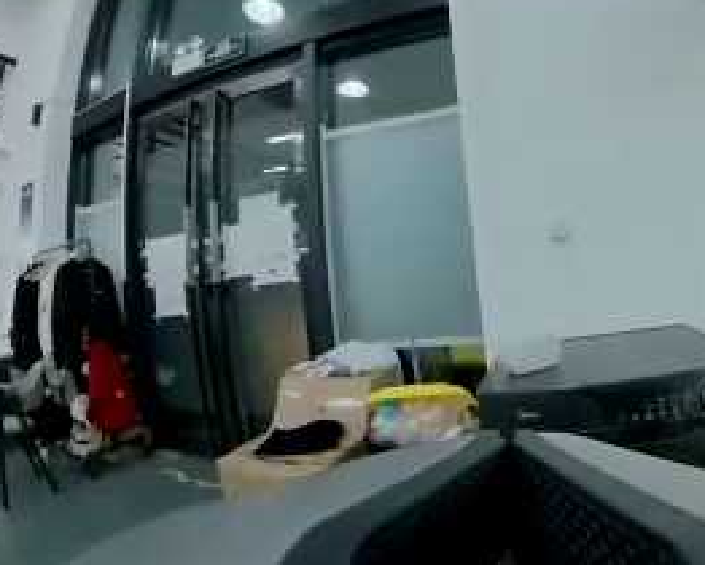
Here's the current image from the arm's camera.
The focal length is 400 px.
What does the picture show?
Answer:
It shows a room with glass double doors, a clothes rack, cardboard boxes and a black appliance.
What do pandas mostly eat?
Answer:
Pandas mostly eat bamboo.
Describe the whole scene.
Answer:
This is an indoor space with dark-framed glass double doors that have white paper stuck on them. A rack of mostly dark clothes stands on the left, with something red hanging low on it. Cardboard boxes and a yellow-rimmed container sit near the doors, and a black appliance is on the right.
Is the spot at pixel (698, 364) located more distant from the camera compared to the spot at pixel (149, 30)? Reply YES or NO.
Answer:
NO
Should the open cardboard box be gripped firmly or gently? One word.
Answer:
Gently
